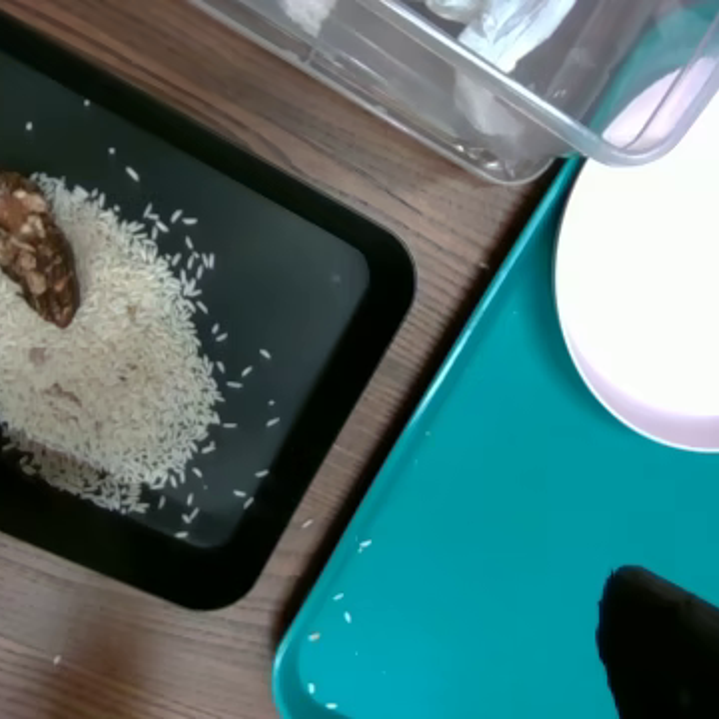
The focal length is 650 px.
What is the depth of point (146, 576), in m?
0.305
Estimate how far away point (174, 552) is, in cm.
31.6
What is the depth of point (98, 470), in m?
0.305
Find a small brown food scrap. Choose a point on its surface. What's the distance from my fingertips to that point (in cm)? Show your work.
Where the fingertips would meet: pixel (287, 590), depth ~ 9.5 cm
Small brown food scrap: pixel (18, 232), depth ~ 26.1 cm
Forward = object depth - fingertip depth = 26.1 - 9.5 = 16.6 cm
Right of the fingertips ~ -11.0 cm
Down from the fingertips ~ -8.6 cm
Distance = sqrt(forward**2 + right**2 + down**2) = sqrt(16.6**2 + (-11.0)**2 + (-8.6)**2) = 21.7 cm
